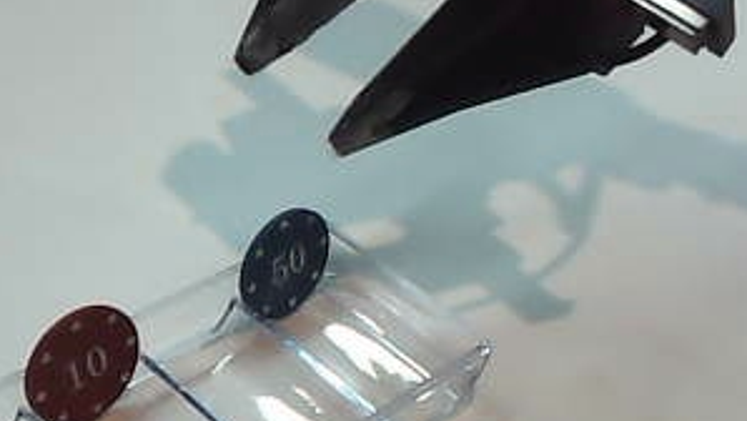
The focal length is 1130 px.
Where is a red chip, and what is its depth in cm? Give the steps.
Position in the image: (86, 357)
Opposite edges: (34, 412), (128, 318)
Size in the image = √((128 - 34)² + (412 - 318)²) = 133 px
True size ≈ 3.7 cm
Depth = focal length · true size / size in the image = 1130 · 3.7 / 133 = 31.4 cm
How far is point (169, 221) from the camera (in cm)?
41.0
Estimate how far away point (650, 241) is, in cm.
43.2
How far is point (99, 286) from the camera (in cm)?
38.2
